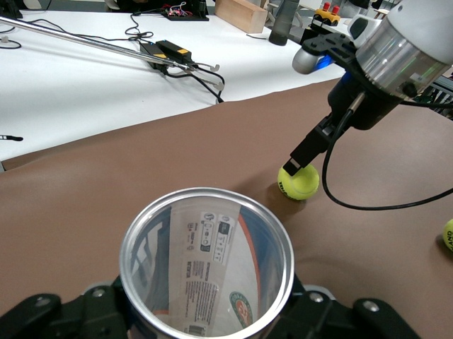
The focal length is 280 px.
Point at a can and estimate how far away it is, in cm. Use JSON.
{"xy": [207, 256], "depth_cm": 17.1}
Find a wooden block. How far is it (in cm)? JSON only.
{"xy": [239, 13], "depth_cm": 116.1}
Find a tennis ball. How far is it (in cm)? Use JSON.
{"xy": [301, 186], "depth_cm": 43.8}
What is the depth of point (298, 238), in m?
0.411
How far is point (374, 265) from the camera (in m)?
0.403
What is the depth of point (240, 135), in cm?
57.1
